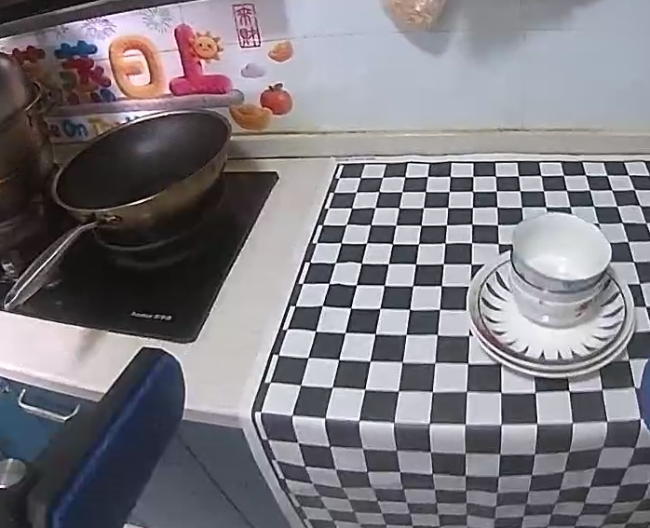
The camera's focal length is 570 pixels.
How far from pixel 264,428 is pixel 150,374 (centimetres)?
52.7 centimetres
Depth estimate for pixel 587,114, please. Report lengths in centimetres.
81.9 centimetres
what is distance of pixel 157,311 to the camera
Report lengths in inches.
29.5 inches
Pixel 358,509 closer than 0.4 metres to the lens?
no
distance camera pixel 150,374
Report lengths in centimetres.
11.0 centimetres
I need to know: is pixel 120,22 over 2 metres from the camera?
no
